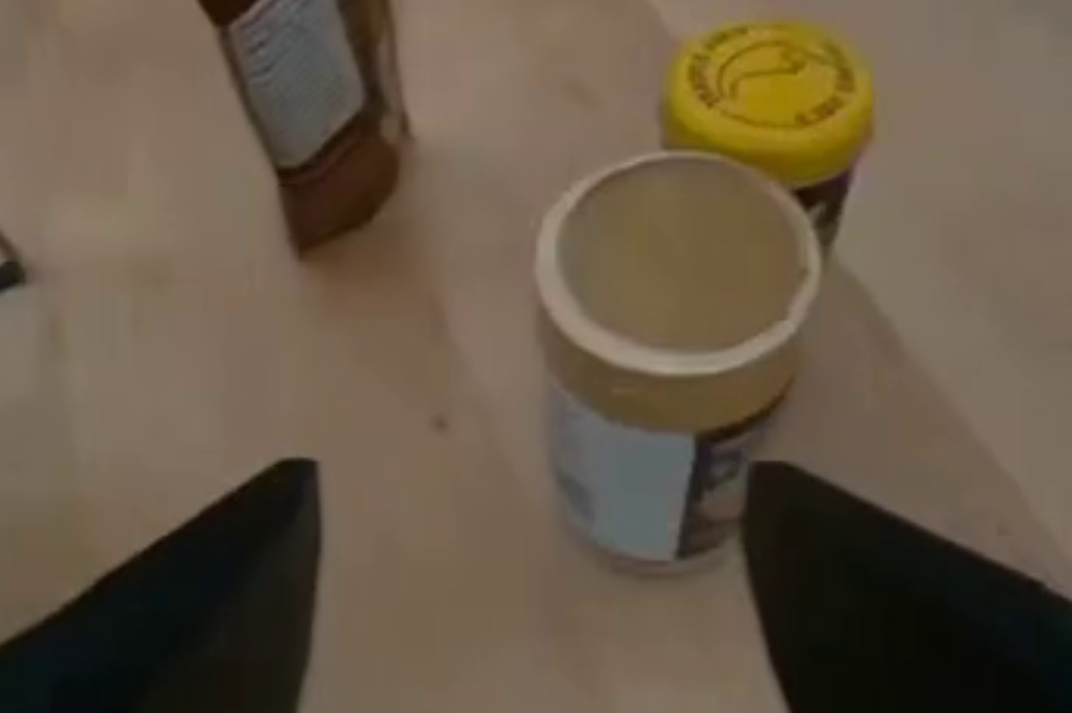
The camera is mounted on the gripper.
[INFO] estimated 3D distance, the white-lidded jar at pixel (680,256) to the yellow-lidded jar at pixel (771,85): 4.9cm
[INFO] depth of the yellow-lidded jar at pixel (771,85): 23.3cm
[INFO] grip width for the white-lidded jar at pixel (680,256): 5.1cm
